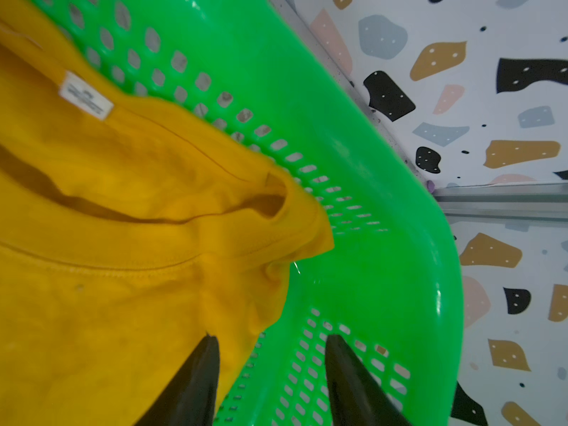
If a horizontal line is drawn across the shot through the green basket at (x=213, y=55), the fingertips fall below it.
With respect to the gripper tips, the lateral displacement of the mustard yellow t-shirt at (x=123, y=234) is 69 mm left.
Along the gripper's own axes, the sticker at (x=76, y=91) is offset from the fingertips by 69 mm left, 86 mm up and 27 mm forward.
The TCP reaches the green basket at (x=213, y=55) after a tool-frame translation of 20 mm left, 95 mm up and 24 mm forward.
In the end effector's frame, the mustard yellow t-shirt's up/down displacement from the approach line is 31 mm up.
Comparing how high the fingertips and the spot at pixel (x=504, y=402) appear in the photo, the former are higher.
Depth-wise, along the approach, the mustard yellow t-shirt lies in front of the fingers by 30 mm.
